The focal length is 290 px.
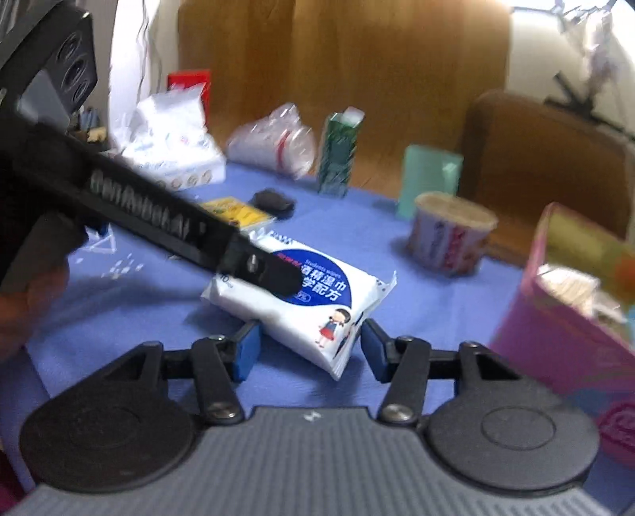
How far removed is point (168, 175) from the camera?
0.35 metres

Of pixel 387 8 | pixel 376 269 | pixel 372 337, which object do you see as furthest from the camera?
pixel 387 8

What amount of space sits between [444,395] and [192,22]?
2.909 feet

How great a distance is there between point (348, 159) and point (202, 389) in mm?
410

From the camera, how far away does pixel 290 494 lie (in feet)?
0.12

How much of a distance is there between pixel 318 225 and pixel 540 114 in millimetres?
418

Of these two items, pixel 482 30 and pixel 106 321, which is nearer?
pixel 106 321

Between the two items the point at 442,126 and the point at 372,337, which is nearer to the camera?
the point at 372,337

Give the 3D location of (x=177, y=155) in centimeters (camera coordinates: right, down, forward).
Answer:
(-17.7, -13.6, 35.8)

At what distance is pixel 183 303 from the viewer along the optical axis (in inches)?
7.49

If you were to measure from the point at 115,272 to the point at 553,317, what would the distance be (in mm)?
308

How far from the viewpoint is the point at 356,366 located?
0.16 meters

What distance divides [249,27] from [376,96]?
1.110ft

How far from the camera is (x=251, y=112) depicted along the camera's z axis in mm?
613

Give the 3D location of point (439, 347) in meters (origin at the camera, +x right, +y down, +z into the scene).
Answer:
(0.085, 0.060, 0.175)

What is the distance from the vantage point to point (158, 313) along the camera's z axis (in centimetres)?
17.8

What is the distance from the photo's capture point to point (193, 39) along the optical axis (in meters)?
0.58

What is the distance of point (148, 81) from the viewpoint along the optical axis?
692mm

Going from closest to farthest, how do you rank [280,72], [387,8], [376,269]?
[376,269] → [387,8] → [280,72]

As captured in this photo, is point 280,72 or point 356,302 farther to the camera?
point 280,72

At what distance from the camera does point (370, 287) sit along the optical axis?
145mm

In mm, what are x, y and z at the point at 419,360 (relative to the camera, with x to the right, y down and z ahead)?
(33, 31, 81)

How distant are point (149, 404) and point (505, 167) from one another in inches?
20.54
